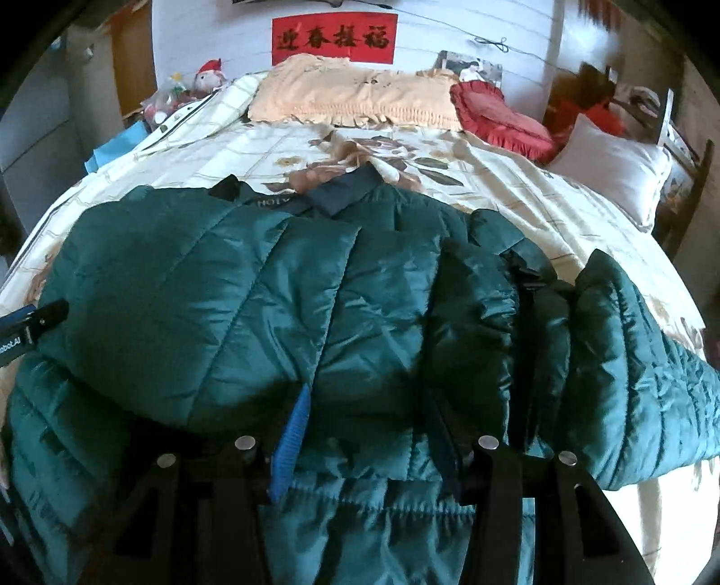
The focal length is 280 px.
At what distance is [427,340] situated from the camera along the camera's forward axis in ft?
0.39

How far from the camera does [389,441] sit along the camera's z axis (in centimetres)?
10.3

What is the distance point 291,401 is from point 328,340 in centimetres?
3.3

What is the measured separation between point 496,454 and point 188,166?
0.54 meters

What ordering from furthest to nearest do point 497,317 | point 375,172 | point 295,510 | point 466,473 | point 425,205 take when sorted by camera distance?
point 375,172
point 425,205
point 497,317
point 295,510
point 466,473

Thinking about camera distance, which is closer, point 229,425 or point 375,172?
point 229,425

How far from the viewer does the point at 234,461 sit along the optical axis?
61 millimetres

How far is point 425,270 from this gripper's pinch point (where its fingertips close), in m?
0.07

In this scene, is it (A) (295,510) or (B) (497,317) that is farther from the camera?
(B) (497,317)

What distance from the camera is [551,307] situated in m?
0.13

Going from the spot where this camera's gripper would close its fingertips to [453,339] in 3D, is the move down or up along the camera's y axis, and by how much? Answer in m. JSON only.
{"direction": "up", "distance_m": 0.028}

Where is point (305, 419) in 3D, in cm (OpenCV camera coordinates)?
(-2.2, 3.8, 10.0)

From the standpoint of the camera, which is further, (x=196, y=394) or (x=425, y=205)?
(x=425, y=205)

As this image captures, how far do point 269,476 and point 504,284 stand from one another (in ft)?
0.42

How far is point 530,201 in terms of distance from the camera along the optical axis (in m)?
0.30

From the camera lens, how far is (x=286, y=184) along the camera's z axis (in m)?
0.29

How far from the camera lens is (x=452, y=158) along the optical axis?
0.38 metres

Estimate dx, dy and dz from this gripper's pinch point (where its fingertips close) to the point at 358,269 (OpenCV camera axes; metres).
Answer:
(-0.003, -0.061, 0.004)

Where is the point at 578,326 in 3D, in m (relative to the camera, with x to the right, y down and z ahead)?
(0.116, 0.004, 0.116)

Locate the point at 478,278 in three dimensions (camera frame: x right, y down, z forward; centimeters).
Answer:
(5.6, -2.0, 12.6)

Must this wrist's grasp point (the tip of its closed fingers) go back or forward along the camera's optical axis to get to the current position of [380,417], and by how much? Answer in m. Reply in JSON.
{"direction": "back", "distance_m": 0.022}

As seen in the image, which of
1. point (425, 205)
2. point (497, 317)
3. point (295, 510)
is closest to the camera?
point (295, 510)

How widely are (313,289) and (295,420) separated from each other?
62 millimetres

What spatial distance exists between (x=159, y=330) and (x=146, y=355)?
0.51 inches

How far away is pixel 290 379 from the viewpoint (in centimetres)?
10.9

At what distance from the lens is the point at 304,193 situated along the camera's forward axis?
0.651 feet

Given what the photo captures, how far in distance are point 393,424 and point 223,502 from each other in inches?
2.91
